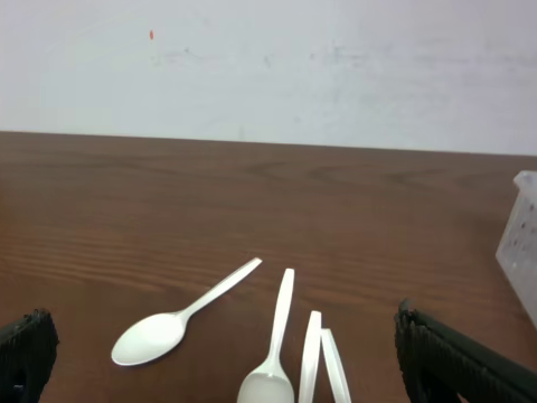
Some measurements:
In the left-right direction, the white basket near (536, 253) is displaced from the claw by 261 mm right.
Before approaching the spoon near (153, 336), the arm must first move 51 mm left and 142 mm down.
Depth-wise, along the approach, the spoon near (153, 336) lies in front of the fingers by 133 mm.
The approach-axis offset between the TCP and the white basket is 178 mm.
